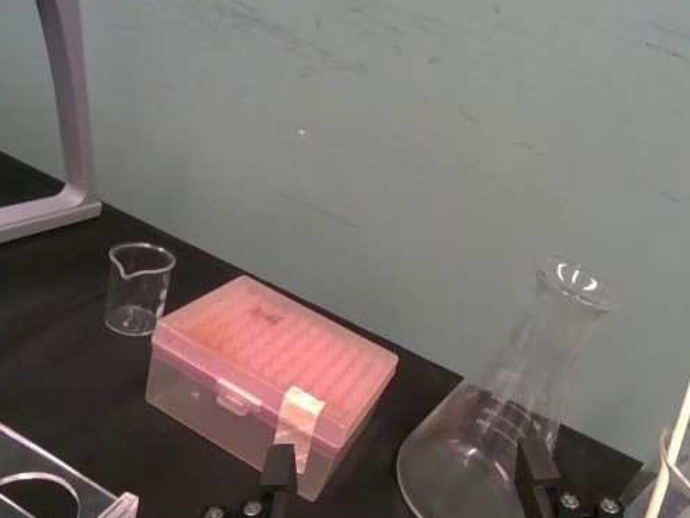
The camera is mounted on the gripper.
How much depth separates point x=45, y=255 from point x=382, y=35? About 8.6 inches
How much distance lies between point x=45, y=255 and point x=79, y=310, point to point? About 2.7 inches
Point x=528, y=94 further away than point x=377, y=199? No
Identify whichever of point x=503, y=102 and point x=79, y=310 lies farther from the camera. Point x=503, y=102
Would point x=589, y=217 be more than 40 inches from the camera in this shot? No
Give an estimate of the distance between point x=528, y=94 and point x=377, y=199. About 8.3 inches
